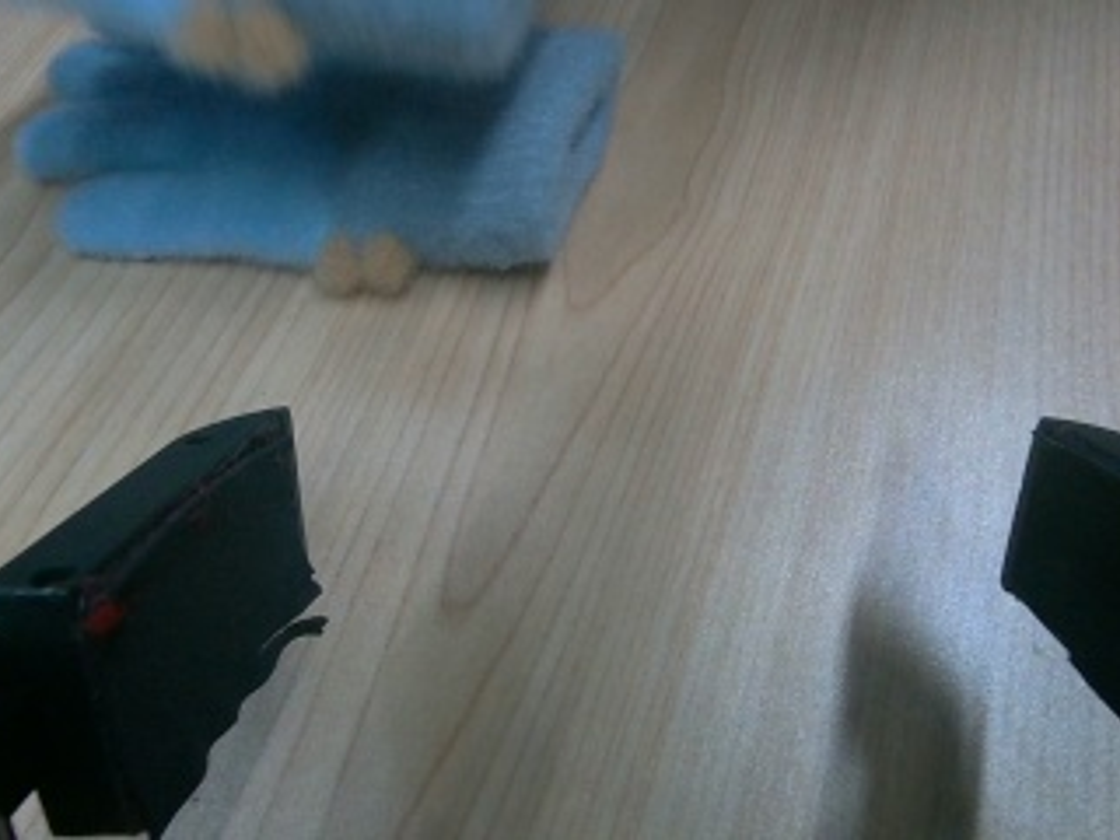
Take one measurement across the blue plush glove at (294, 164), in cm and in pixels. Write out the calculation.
True span ≈ 12.3 cm
Endpoints: (26, 171), (596, 157)
Span in pixels = √((596 − 26)² + (171 − 157)²) = 570 px
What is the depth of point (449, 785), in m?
0.103
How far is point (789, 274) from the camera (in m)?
0.144
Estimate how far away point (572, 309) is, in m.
0.142
